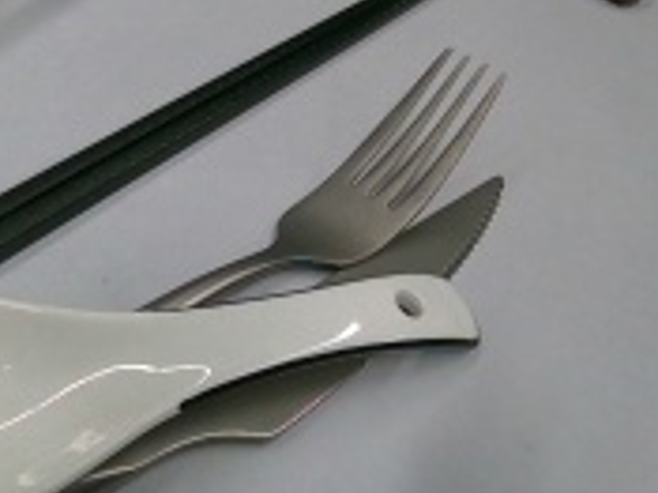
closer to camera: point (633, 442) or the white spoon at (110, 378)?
The white spoon at (110, 378).
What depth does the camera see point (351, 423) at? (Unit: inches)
Approximately 6.1 in.
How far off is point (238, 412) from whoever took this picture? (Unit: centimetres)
Approximately 14.7 cm.
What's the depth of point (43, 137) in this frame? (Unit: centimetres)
Approximately 18.9 cm.
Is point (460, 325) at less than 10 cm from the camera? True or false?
False.
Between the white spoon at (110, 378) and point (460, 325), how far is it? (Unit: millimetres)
Approximately 71 mm.
